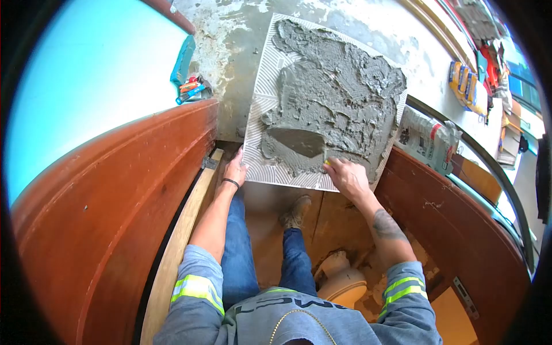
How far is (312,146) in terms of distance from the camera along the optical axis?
51.3 centimetres

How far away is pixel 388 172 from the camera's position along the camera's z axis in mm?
685

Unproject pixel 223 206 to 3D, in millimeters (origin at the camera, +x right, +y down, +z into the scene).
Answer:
(-149, 75, 444)

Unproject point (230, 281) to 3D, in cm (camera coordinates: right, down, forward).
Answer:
(-14.7, 30.7, 44.5)

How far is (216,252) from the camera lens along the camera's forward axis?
0.360m

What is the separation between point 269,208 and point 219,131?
622 mm

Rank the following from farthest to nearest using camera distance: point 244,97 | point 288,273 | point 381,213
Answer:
point 244,97, point 288,273, point 381,213

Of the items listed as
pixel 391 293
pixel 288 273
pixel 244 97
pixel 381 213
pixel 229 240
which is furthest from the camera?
pixel 244 97

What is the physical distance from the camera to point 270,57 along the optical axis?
44.7 cm

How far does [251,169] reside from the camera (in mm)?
603

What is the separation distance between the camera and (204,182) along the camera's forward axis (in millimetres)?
585

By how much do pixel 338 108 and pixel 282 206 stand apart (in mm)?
777

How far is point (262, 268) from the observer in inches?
55.44

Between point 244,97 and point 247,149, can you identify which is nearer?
point 247,149

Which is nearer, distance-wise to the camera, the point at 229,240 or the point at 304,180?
the point at 229,240

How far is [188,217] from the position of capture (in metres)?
0.415

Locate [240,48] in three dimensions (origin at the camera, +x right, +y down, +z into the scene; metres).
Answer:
(-0.187, -0.608, 0.653)

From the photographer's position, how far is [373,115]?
561mm

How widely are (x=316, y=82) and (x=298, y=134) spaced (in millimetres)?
193

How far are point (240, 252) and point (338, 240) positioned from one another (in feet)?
3.766

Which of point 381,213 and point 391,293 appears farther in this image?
point 381,213

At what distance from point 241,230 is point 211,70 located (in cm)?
72.6

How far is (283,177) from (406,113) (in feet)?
2.120
